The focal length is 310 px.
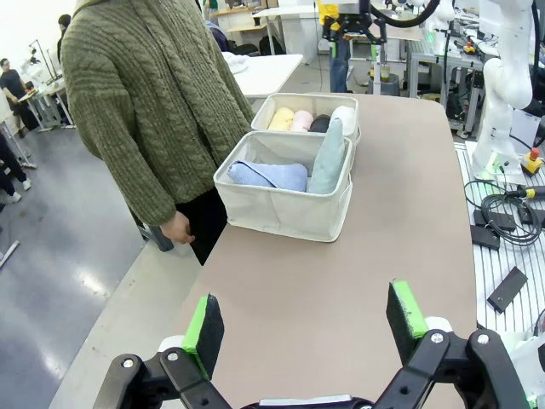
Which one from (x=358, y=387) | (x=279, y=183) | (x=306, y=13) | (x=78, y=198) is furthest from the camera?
(x=306, y=13)

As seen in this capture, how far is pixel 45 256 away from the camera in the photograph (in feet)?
6.779

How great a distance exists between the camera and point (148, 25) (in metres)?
0.562

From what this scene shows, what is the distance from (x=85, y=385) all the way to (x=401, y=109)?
2040mm

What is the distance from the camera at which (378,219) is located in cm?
70.3

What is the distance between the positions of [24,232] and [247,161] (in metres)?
2.829

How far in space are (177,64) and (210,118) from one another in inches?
6.22

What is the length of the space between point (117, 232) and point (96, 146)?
175.2 centimetres

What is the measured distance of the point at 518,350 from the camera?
0.473 m

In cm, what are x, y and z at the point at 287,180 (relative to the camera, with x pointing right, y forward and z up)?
(4.0, 71.4, 6.4)

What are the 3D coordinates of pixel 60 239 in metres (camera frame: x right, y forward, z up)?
(-1.758, 2.172, -0.269)

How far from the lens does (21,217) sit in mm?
2505

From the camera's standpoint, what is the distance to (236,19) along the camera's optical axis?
3.664 meters

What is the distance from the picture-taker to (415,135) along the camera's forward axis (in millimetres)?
921

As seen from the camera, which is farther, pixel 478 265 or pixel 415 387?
pixel 478 265

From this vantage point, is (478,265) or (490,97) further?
(490,97)

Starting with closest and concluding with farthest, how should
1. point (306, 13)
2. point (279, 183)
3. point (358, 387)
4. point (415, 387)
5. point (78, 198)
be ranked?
1. point (415, 387)
2. point (358, 387)
3. point (279, 183)
4. point (78, 198)
5. point (306, 13)

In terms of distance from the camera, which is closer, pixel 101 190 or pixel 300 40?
pixel 101 190

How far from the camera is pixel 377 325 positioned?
0.524m

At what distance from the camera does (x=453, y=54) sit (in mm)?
1966

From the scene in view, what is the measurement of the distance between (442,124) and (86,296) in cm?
217.5

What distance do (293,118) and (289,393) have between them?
76.5 centimetres

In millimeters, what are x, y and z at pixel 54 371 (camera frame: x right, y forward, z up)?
(-1316, 1356, -993)
